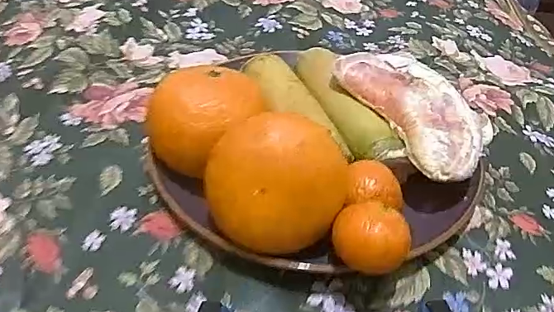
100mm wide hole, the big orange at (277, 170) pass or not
yes
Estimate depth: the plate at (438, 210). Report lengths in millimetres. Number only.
270
